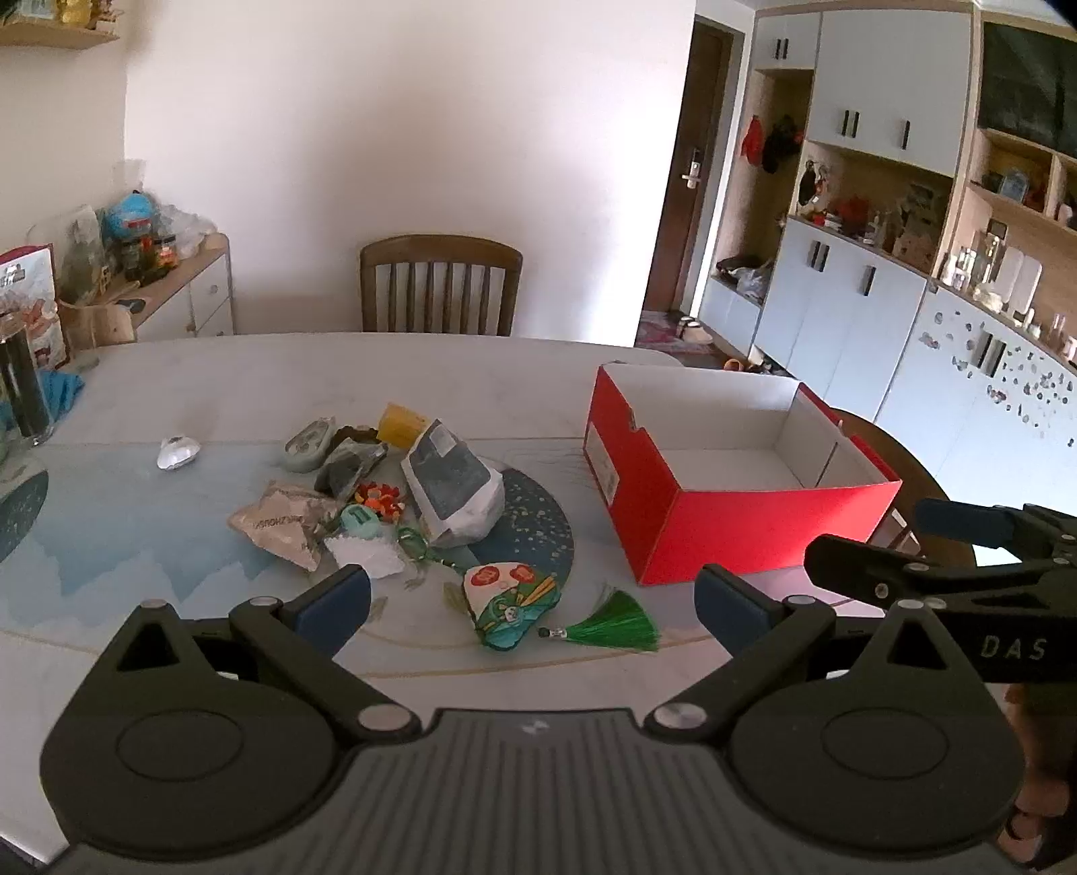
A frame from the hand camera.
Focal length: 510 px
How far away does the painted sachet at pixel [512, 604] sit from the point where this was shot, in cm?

about 33.9 cm

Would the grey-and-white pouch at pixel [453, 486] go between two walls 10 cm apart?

yes

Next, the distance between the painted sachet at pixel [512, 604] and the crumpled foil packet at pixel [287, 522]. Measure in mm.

about 198 mm

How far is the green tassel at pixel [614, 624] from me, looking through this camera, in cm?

about 37.4 cm

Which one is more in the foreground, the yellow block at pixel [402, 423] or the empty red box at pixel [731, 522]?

the empty red box

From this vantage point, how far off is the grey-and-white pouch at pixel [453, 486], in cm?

about 43.2 cm

